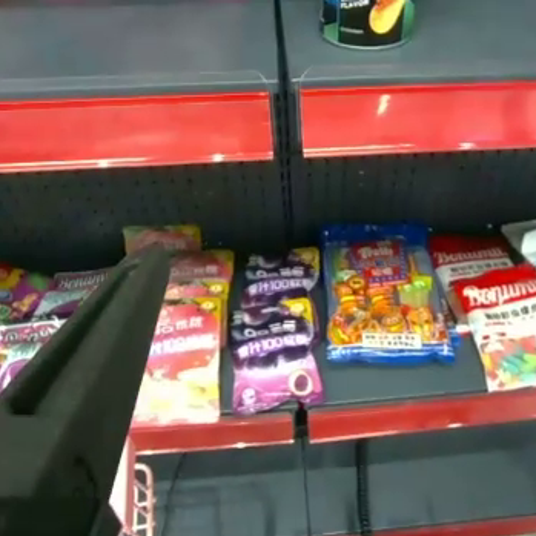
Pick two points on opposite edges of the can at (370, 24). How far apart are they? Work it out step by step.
Actual size ≈ 6.1 cm
Opposite edges: (321, 24), (412, 24)
Size in the image = 412 − 321 = 91 px
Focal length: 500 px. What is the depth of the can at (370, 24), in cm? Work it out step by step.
Distance from the camera = focal length × actual size ÷ size in the image = 500 × 6.1 ÷ 91 = 33.5 cm
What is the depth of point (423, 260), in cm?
72.6
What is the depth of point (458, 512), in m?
0.923
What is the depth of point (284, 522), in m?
0.881
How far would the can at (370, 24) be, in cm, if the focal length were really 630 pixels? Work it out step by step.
Distance from the camera = focal length × actual size ÷ size in the image = 630 × 6.1 ÷ 91 = 42.2 cm
